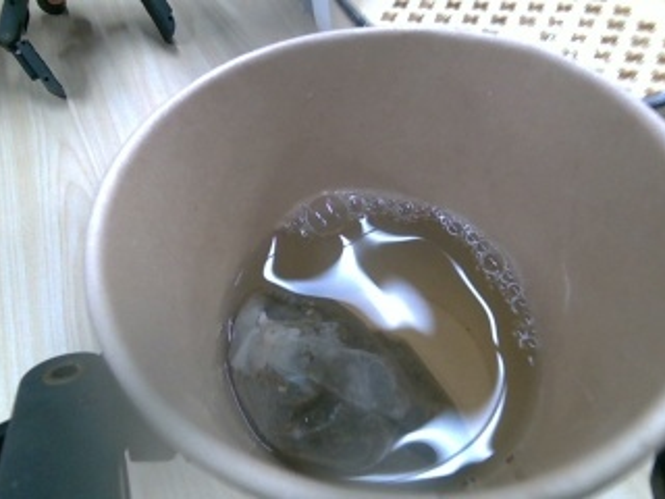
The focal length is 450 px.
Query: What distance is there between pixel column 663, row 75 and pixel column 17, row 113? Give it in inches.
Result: 15.4 inches
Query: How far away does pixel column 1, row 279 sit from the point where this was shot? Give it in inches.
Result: 9.8 inches
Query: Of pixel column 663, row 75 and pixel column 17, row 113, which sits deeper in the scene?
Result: Pixel column 17, row 113
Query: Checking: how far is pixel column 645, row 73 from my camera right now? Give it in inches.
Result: 6.8 inches
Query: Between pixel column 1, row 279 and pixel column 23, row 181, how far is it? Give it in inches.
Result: 2.9 inches
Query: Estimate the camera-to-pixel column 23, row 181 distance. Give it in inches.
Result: 11.4 inches
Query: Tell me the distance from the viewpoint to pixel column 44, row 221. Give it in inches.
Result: 10.6 inches
